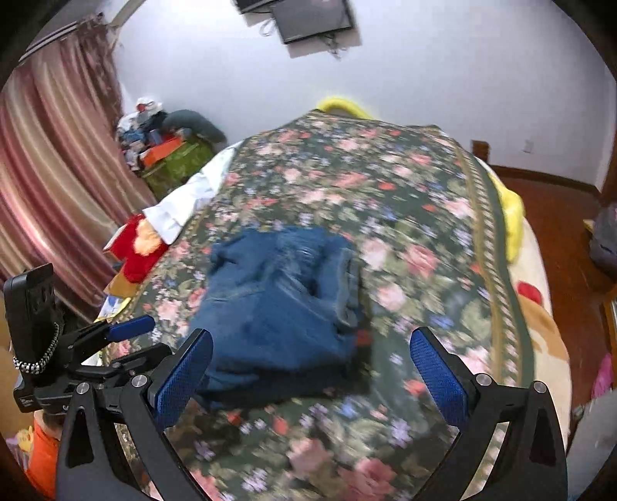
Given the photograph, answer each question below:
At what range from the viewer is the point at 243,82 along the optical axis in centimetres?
117.5

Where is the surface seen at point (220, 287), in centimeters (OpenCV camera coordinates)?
(-12.2, 3.7, 30.4)

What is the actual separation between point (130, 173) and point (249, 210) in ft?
5.307

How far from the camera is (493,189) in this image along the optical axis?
0.332m

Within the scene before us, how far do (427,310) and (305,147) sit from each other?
547 mm

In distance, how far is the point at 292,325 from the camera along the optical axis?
19.3 cm

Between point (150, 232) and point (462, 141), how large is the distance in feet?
5.471

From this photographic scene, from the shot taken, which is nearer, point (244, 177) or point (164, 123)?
point (244, 177)

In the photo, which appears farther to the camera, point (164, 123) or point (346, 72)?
point (164, 123)

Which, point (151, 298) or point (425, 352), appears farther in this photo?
point (151, 298)

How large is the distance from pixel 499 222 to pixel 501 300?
0.154 m

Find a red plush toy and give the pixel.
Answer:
(134,251)

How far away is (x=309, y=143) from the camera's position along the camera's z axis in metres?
0.623

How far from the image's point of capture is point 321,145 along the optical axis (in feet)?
2.017

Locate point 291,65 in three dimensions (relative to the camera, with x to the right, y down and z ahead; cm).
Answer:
(-11.4, -114.5, 104.3)

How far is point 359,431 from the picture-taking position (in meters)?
0.187

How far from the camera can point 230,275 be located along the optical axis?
30.9cm

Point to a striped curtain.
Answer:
(50, 173)

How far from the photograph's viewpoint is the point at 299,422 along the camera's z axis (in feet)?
0.687

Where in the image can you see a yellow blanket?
[513,215]
